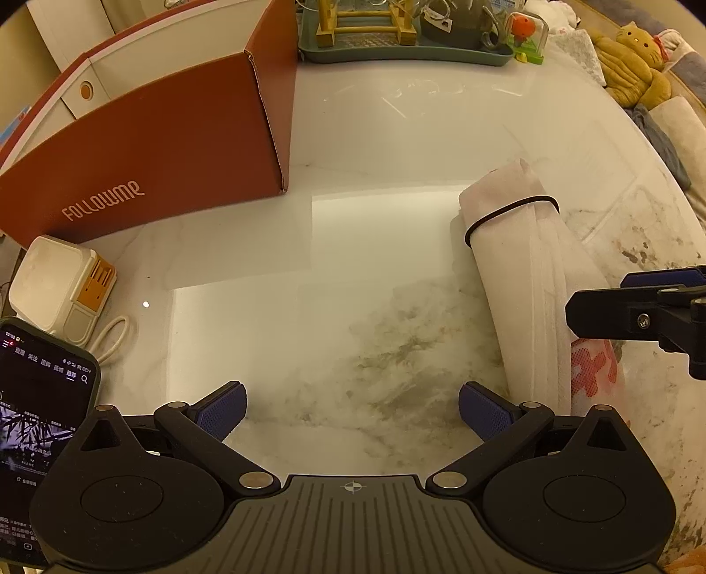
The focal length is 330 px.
Operator: How far into the scene is the roll seen at [516, 274], counting from the camera? Measure in cm. Answer in JSON.
Robot: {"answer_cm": 14.4}
Operator: What's the range from the camera to the red box seen at [168, 146]? Measure in cm. Answer in JSON.
Robot: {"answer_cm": 14.8}
Operator: Can you see whether the surface at [147, 232] or the surface at [543, 372] is farther from the camera? Answer in JSON.
Robot: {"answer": "surface at [147, 232]"}
Operator: I need to know which is nearer the camera, the surface at [341, 164] or the surface at [265, 296]. Answer in JSON.
Robot: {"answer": "surface at [265, 296]"}
Operator: The surface at [263, 257] is how far from the camera? Measure in cm. Answer in JSON.
Robot: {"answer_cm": 18.7}
